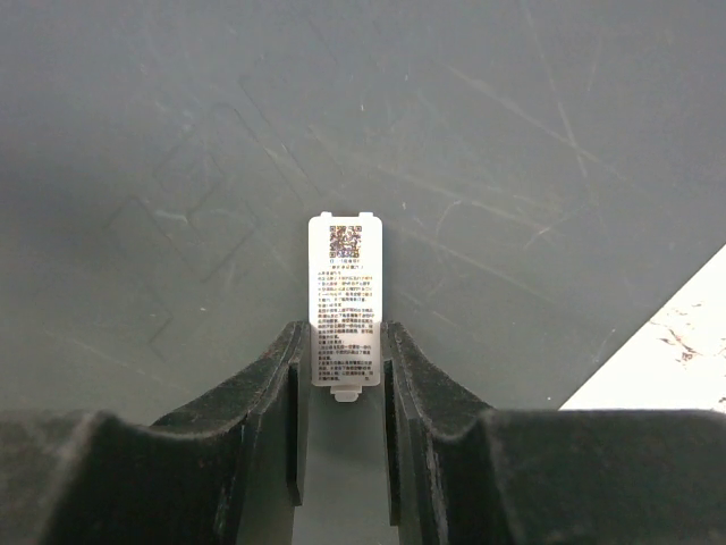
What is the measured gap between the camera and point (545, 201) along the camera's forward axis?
15.9 centimetres

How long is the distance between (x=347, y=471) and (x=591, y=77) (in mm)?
168

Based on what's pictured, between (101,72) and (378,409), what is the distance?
152 millimetres

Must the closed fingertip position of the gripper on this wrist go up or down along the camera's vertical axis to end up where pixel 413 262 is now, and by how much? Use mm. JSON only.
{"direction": "up", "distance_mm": 24}

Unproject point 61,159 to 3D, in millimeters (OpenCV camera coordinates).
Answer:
(-105, -40, 152)

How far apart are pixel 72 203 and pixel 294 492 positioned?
0.125m

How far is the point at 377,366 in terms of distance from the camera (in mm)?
149

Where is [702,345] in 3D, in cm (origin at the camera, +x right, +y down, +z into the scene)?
(16.4, 3.4, 21.4)

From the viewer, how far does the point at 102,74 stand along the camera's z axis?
15.0 centimetres

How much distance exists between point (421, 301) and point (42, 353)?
138 millimetres

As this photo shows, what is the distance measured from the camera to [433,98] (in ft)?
0.507

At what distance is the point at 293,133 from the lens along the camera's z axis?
0.154 m

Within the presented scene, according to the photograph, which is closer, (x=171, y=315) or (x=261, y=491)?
(x=261, y=491)

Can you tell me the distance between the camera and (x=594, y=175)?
15.9 centimetres

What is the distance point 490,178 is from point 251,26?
97 millimetres

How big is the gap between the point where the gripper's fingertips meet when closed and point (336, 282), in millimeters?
18

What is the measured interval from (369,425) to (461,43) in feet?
0.458

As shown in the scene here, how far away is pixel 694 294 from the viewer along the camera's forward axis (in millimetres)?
211

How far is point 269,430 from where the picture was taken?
77 mm

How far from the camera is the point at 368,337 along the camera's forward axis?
0.149 m

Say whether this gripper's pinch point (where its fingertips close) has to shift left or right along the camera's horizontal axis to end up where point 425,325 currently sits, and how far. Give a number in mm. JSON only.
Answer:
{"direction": "right", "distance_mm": 28}

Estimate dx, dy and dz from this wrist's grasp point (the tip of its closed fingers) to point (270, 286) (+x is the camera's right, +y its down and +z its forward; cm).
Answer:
(-2.8, -1.5, 1.0)

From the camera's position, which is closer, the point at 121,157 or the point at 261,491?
the point at 261,491

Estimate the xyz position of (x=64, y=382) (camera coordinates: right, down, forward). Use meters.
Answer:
(-0.110, 0.039, 0.160)
